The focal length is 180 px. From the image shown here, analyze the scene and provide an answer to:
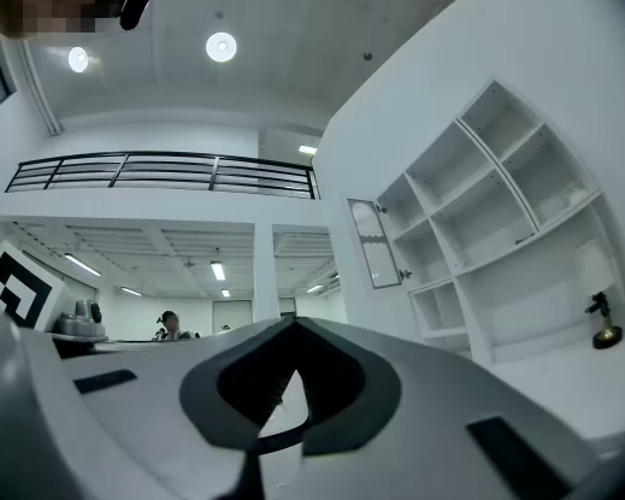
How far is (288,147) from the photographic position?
15.444ft

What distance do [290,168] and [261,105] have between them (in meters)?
2.014

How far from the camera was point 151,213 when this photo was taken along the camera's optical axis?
1625mm

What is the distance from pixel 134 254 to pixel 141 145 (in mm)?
2159

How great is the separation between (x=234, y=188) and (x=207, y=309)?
535.9cm

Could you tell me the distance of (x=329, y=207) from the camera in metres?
2.418

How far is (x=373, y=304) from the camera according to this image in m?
1.620

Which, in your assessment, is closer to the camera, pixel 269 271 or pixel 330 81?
pixel 269 271

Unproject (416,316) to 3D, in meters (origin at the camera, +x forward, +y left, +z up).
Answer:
(0.944, -0.578, -0.375)

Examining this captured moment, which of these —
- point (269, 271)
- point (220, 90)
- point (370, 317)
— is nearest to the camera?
point (370, 317)

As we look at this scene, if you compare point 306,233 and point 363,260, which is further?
point 306,233

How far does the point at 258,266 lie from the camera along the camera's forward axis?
1899 millimetres

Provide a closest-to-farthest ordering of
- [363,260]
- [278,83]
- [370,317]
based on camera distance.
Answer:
[363,260], [370,317], [278,83]

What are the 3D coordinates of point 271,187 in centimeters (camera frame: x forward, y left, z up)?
(261.8, 61.9, 95.3)

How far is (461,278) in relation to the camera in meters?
0.764

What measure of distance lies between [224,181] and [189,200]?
2.382ft

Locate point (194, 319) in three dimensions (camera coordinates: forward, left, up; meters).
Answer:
(5.619, 4.142, -2.601)

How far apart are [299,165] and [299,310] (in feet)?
18.716

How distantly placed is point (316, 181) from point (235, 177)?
128.6cm

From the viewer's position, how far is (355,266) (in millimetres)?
1888

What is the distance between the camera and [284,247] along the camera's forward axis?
10.930 ft

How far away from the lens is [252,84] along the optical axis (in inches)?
129.54

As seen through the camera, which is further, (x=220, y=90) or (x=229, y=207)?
(x=220, y=90)
